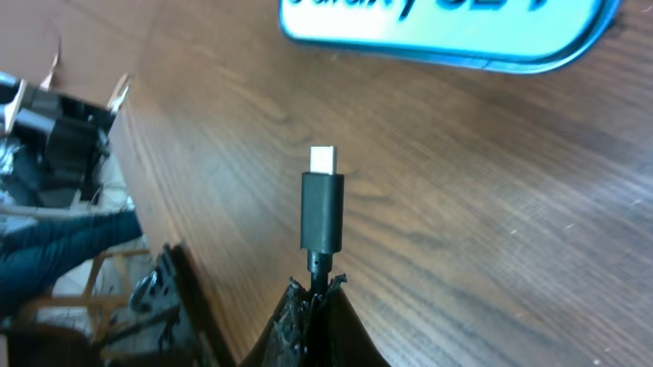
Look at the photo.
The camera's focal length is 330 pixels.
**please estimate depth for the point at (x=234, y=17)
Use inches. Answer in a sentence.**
Along the camera's viewing axis, the point at (x=234, y=17) is 16.5 inches out.

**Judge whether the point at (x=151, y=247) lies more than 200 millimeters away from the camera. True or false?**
true

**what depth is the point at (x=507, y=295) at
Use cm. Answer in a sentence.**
The point at (x=507, y=295) sits 17.2 centimeters from the camera.

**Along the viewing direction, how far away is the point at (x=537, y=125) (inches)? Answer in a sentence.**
The point at (x=537, y=125) lies at roughly 7.0 inches from the camera.

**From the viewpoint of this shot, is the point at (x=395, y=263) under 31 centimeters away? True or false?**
true

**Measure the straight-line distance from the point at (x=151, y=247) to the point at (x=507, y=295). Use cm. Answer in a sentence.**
The distance separating the point at (x=151, y=247) and the point at (x=507, y=295) is roughly 43.3 centimeters.

